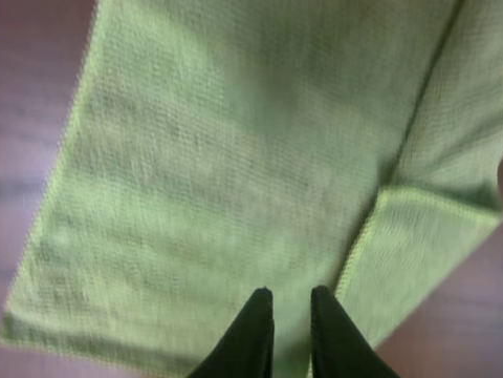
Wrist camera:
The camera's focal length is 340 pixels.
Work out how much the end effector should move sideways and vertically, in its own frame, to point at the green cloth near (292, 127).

right by 0.2cm, then up by 3.0cm

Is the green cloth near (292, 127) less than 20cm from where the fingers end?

yes

